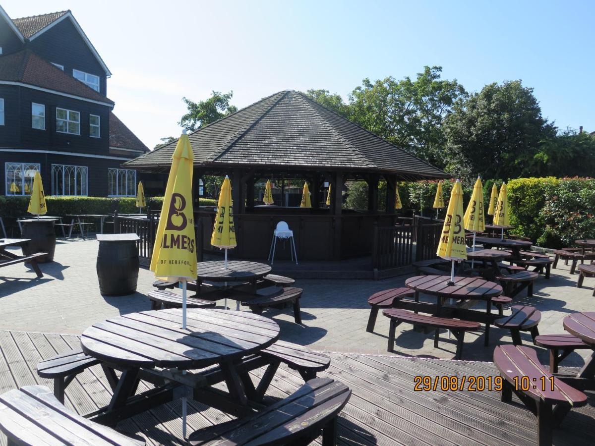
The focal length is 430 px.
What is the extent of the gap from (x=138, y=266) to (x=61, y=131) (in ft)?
64.5

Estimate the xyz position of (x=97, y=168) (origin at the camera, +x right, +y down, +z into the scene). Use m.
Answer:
(-12.24, -3.36, 26.09)

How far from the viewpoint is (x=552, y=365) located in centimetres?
448

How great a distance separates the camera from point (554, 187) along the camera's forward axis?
15.7 meters

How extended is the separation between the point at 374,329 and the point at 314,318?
1.03 m

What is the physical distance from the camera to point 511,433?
138 inches

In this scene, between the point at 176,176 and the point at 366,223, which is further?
the point at 366,223

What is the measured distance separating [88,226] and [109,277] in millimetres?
13366

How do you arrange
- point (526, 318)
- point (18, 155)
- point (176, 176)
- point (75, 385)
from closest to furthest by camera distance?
point (176, 176) < point (75, 385) < point (526, 318) < point (18, 155)

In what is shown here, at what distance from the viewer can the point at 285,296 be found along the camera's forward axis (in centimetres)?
627

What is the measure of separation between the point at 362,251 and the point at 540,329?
6615mm

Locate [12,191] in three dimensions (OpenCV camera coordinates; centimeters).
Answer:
(-1458, -161, 2175)

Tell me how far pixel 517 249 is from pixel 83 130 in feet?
79.6

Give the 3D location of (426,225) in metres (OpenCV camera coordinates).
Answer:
(3.42, 0.07, 11.30)

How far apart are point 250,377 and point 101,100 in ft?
86.3

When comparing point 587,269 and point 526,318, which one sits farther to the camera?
point 587,269

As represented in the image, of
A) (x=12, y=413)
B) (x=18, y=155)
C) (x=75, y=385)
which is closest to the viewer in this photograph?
(x=12, y=413)

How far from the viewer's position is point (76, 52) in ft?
90.0

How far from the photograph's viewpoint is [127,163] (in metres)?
14.4

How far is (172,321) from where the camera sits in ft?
12.0

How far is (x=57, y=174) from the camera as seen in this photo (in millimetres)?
23906

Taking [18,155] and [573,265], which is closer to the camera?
[573,265]

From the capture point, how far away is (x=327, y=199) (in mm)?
22047
